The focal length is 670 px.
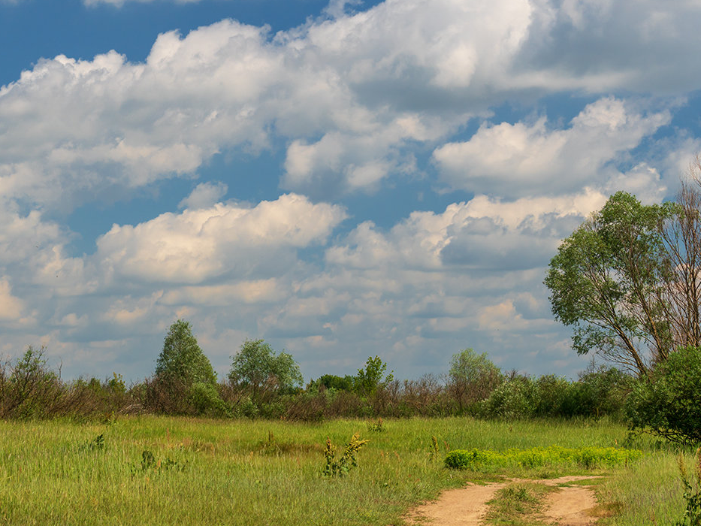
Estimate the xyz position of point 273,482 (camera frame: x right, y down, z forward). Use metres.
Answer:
(-1.53, 4.36, 13.39)

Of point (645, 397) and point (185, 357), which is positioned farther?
point (185, 357)

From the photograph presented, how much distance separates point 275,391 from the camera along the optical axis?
125 feet

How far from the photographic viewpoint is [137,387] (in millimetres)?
36717

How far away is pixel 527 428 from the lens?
93.9 ft

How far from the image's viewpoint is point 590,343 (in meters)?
34.2

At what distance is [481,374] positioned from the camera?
43865 mm

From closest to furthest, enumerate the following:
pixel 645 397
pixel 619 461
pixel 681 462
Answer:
pixel 681 462, pixel 619 461, pixel 645 397

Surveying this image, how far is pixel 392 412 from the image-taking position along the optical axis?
38.8 m

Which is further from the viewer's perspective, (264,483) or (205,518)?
(264,483)

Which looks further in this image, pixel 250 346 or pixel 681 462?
pixel 250 346

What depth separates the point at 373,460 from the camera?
57.2 feet

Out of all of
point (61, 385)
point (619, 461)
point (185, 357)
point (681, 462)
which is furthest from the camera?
point (185, 357)

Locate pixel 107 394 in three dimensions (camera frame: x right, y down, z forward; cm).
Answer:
(-1128, 613, 3098)

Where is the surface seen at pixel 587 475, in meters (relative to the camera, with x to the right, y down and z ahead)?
(5.70, 5.11, 16.52)

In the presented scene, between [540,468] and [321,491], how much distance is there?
23.9ft

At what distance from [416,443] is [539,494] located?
9.47 m

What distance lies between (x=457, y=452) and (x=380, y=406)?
21761 mm

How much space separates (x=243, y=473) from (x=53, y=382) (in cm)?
1378

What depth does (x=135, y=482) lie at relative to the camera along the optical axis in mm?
12271

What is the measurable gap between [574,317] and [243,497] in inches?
1023

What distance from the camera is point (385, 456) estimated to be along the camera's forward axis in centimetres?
1800

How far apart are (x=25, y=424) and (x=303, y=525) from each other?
13.6 metres
